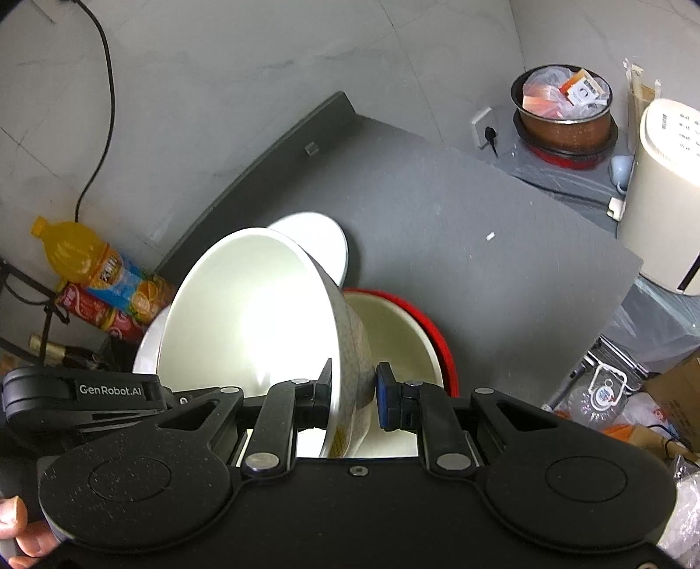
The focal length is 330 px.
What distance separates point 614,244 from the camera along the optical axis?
22.7 cm

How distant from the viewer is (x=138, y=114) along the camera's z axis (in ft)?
1.068

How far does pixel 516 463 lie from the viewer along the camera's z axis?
0.170 ft

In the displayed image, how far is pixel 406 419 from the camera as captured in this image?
0.096m

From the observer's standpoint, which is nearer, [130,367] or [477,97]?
[130,367]

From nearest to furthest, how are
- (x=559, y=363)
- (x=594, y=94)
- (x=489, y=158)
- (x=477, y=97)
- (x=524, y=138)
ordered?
1. (x=559, y=363)
2. (x=594, y=94)
3. (x=524, y=138)
4. (x=477, y=97)
5. (x=489, y=158)

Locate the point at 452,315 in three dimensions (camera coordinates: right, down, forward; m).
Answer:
(0.080, 0.020, 0.274)

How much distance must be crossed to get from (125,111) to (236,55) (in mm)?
179

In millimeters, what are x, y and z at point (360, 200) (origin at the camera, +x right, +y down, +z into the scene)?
(0, -113, 388)

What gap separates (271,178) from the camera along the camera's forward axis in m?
0.493

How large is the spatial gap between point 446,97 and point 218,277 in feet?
2.125

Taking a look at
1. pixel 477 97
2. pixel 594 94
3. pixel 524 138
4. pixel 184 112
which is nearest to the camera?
pixel 184 112

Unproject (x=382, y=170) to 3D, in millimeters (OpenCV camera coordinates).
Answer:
(29, -158, 397)

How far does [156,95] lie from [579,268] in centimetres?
54.6

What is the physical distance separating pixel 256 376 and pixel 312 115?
0.440m

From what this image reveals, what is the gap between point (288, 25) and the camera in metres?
0.358

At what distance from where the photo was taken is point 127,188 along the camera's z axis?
1.242 feet

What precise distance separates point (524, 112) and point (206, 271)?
610 mm

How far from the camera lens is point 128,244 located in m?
0.427

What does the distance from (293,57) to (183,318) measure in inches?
17.38

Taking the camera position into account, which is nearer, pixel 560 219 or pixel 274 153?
pixel 560 219

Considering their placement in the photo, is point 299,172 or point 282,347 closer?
point 282,347

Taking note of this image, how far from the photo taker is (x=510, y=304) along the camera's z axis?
0.254 metres
